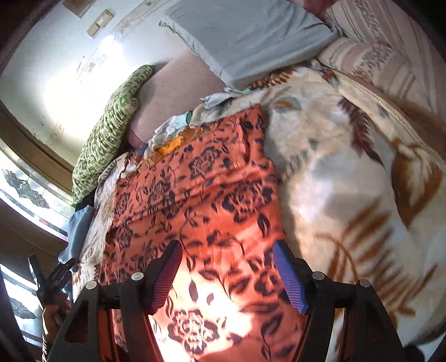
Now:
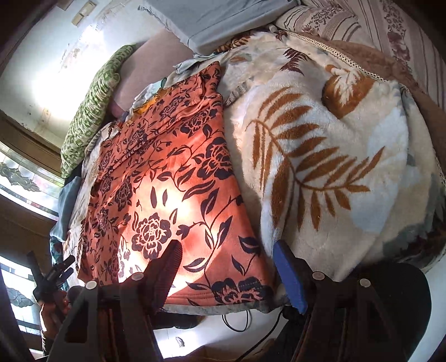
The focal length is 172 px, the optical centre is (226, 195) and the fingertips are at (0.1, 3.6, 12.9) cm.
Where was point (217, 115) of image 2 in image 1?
[273, 200]
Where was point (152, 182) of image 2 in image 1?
[190, 273]
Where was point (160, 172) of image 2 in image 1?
[202, 266]
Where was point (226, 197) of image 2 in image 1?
[291, 324]
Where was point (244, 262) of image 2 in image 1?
out of view
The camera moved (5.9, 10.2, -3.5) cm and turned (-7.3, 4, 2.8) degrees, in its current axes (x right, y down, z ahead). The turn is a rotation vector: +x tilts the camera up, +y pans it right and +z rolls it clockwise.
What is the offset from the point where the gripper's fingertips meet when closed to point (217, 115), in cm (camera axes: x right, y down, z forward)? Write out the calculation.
Same point in image 1: (273, 200)
Lens distortion: too large to triangulate
Depth ~ 24.8 cm
Right of the camera ~ -1.4 cm
Down from the camera ~ -12.5 cm
Offset = (right, down, depth) - fingertips = (-1.4, -12.5, 24.8) - (0.1, 3.6, 12.9) = (-1.5, -16.1, 11.9) cm
Between the fingers? no
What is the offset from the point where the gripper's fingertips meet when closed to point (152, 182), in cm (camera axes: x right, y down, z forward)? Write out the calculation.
Same point in image 1: (190, 273)
Lens distortion: too large to triangulate
Depth ~ 25.3 cm
Right of the camera ~ -11.7 cm
Down from the camera ~ -2.1 cm
Offset = (right, down, depth) - fingertips = (-11.7, -2.1, 25.3) - (0.1, 3.6, 12.9) = (-11.8, -5.7, 12.4) cm
Between the fingers? no
